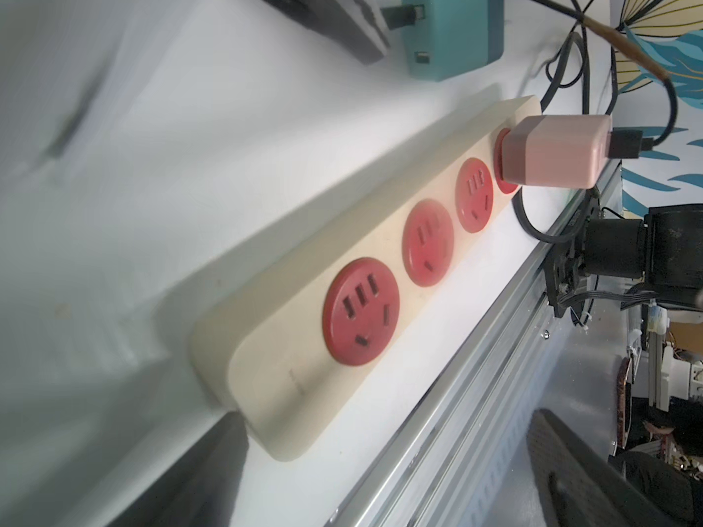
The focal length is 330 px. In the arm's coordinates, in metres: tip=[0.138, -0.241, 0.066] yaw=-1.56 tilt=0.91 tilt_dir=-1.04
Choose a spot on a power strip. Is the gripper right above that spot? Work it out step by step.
Power strip: at (286, 348)
Going straight down, the gripper lands at: (325, 388)
Offset right in the picture ≈ -0.015 m
Offset up in the picture ≈ 0.017 m
Picture right, in the arm's axes = (cos(yaw), sin(yaw)) = (cos(-1.56), sin(-1.56)) = (0.011, -1.000)
Picture up, in the arm's axes = (-sin(yaw), cos(yaw)) = (1.000, 0.011)
Move = offset right · picture right + offset up · picture up = -0.015 · (0.011, -1.000) + 0.017 · (1.000, 0.011) = (0.017, 0.015) m
Target = tip + move = (0.138, -0.241) + (0.017, 0.015) = (0.155, -0.226) m
Length of the move = √(0.017² + 0.015²) = 0.023 m
Lined up (within 0.02 m)? 0.023 ≥ 0.02, so no
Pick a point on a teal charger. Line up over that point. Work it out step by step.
Teal charger: at (454, 35)
Going straight down, the gripper lands at: (325, 388)
Offset right in the picture ≈ 0.073 m
Offset up in the picture ≈ 0.134 m
Picture right, in the arm's axes = (cos(yaw), sin(yaw)) = (cos(-1.56), sin(-1.56)) = (0.011, -1.000)
Picture up, in the arm's axes = (-sin(yaw), cos(yaw)) = (1.000, 0.011)
Move = offset right · picture right + offset up · picture up = 0.073 · (0.011, -1.000) + 0.134 · (1.000, 0.011) = (0.135, -0.072) m
Target = tip + move = (0.138, -0.241) + (0.135, -0.072) = (0.273, -0.313) m
Length of the move = √(0.135² + (-0.072)²) = 0.153 m
Lined up before moving (within 0.02 m)? 0.153 ≥ 0.02, so no
